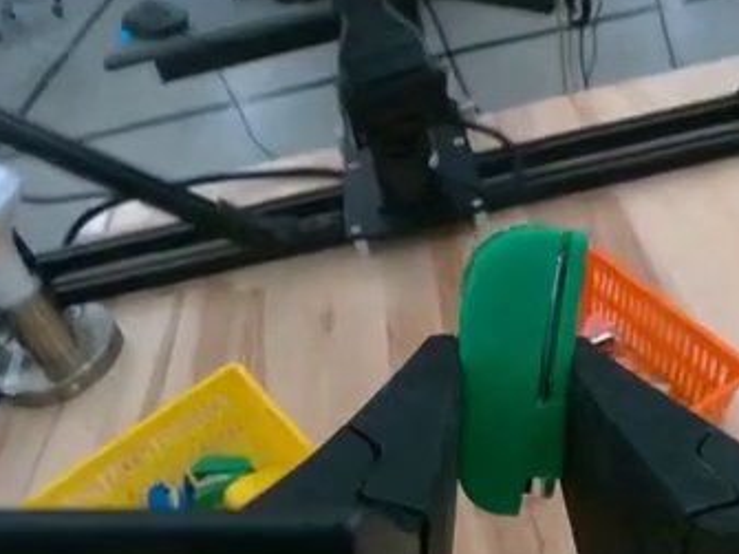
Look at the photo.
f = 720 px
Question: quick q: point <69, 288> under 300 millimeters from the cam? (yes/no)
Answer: No

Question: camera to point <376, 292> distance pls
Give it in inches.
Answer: Depth: 23.4 inches.

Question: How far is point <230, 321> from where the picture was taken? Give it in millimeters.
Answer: Roughly 614 millimeters.

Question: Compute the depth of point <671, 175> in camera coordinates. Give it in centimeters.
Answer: About 61.0 centimeters.

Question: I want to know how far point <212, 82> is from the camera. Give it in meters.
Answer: The depth is 3.260 meters.

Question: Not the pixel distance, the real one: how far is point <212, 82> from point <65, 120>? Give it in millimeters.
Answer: That's roughly 694 millimeters.

